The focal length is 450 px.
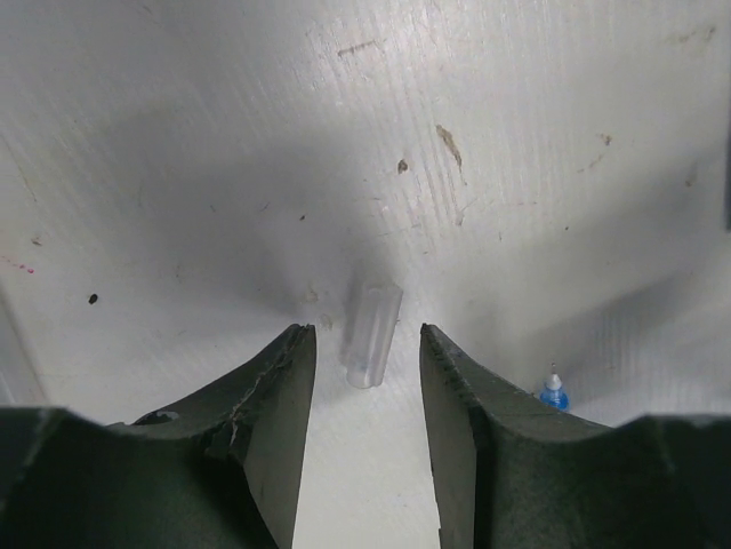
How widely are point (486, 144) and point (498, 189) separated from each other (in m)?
0.016

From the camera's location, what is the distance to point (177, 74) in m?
0.116

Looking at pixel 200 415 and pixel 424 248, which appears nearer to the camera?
pixel 200 415

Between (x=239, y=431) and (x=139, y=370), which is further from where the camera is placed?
(x=139, y=370)

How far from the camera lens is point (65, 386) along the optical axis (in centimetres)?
15.2

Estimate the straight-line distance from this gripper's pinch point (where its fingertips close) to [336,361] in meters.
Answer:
0.028

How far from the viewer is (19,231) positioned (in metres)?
0.126

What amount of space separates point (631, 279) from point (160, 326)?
0.181m

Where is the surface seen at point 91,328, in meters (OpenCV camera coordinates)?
(-0.089, 0.016, 0.144)

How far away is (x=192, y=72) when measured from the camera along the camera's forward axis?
11.7 cm

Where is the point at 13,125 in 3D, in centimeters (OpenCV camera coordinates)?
(-9.1, -4.0, 11.4)

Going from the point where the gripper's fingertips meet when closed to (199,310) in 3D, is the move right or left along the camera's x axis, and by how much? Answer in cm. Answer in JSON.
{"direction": "left", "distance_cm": 5.6}

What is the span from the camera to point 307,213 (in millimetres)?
141

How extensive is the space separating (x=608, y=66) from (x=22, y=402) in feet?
0.698

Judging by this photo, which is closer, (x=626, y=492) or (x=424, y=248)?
(x=626, y=492)

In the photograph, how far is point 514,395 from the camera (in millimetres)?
86

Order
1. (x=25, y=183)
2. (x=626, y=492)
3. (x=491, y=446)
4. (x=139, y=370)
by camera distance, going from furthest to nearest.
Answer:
(x=139, y=370), (x=25, y=183), (x=491, y=446), (x=626, y=492)

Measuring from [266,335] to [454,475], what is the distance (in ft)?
0.295

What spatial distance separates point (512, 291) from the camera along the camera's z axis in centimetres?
17.2

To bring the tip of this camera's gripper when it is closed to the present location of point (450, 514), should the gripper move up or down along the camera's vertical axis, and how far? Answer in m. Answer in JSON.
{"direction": "down", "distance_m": 0.031}

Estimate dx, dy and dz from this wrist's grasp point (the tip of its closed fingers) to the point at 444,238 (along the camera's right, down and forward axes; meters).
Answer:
(0.027, -0.032, 0.006)

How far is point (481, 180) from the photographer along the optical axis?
5.84 inches

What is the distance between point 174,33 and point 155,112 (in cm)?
2.0

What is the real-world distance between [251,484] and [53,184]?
0.103 meters

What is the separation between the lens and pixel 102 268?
0.136 meters

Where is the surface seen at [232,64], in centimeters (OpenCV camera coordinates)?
(-3.5, -5.7, 11.8)

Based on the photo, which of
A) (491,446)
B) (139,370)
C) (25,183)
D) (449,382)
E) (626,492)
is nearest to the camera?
(626,492)
